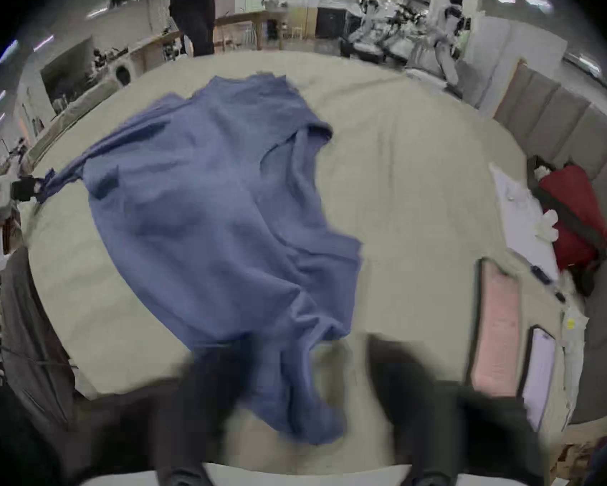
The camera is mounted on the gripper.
Question: Looking at this photo, what's the depth of the point at (344, 271) (mm)?
Answer: 144

Question: Note to self: check how much farther the point at (243, 201) is from the camera than the point at (180, 361). [mm]
Answer: 46

Question: Quick one: depth of the point at (436, 280) (mm)?
Answer: 151

Question: Can you tell if the point at (448, 94) is more than 200 mm away from the camera? Return a boolean.
Answer: true

Question: Quick one: depth of the point at (460, 322) (mm)?
Answer: 132

Question: camera to the point at (337, 132) distance pls
[mm]
Answer: 249

